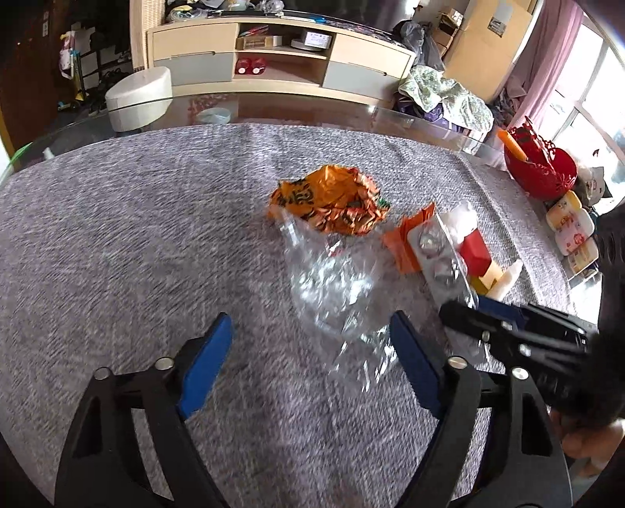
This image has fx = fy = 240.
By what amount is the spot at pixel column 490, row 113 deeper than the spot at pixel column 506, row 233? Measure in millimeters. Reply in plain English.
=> 848 millimetres.
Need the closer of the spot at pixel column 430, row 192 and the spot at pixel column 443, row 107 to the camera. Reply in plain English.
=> The closer one is the spot at pixel column 430, row 192.
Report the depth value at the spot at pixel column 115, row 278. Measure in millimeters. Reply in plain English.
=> Roughly 123 millimetres.
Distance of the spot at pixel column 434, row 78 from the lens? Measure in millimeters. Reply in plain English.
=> Somewhere near 1119 millimetres.
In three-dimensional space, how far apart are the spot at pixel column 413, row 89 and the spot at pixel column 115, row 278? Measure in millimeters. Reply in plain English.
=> Close to 1579 millimetres.
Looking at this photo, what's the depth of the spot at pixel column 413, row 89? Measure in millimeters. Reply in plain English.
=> 1112 millimetres.
